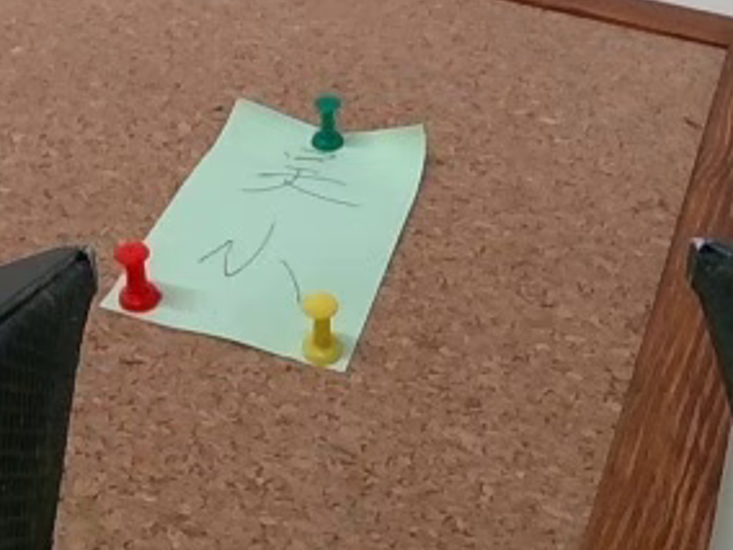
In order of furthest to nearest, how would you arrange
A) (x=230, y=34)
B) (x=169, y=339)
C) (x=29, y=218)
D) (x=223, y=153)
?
(x=230, y=34) → (x=223, y=153) → (x=29, y=218) → (x=169, y=339)

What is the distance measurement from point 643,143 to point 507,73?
0.145ft

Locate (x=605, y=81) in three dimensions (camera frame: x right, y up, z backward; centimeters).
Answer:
(6.5, 5.4, -28.0)

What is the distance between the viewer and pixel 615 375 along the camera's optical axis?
197 millimetres

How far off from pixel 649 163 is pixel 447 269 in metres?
0.07

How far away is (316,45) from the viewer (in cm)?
28.6

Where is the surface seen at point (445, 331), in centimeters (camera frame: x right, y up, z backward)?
(1.5, -1.1, -20.2)

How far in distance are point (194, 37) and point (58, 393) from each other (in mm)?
212

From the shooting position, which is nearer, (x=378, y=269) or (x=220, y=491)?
(x=220, y=491)

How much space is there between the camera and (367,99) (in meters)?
0.27

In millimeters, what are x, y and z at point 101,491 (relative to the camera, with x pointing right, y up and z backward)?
(-44, -36, -168)

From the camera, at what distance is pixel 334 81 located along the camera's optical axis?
0.27 m

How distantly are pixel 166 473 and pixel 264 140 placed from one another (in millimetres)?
101

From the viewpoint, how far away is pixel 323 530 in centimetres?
16.6

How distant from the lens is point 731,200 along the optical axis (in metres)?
0.24

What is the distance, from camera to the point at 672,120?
0.27 meters

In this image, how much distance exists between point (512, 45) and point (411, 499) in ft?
0.54

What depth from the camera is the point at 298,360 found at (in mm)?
193

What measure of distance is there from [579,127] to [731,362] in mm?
168

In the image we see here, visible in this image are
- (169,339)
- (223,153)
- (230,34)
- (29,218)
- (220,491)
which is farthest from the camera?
(230,34)

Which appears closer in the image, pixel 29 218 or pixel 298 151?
pixel 29 218

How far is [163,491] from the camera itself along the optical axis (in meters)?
0.17

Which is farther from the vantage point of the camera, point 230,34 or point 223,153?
point 230,34
